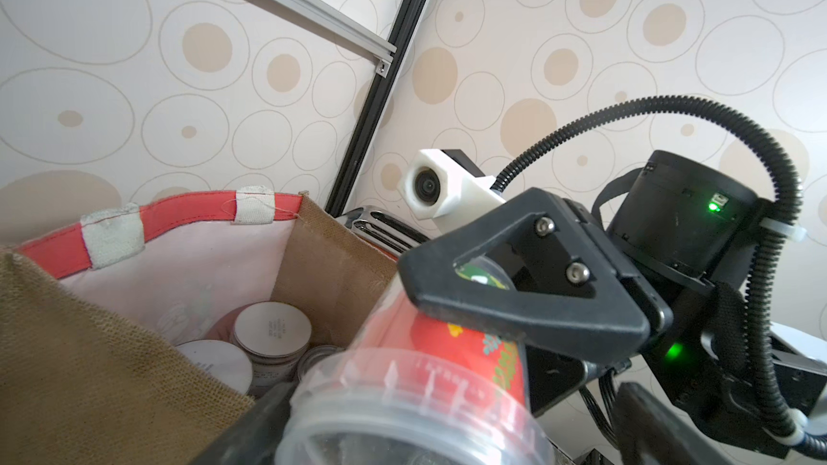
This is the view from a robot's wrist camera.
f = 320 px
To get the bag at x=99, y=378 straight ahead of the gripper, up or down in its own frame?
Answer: down
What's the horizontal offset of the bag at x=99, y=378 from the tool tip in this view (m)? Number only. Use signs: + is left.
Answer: 0.193
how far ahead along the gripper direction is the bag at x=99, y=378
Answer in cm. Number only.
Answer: 5.5
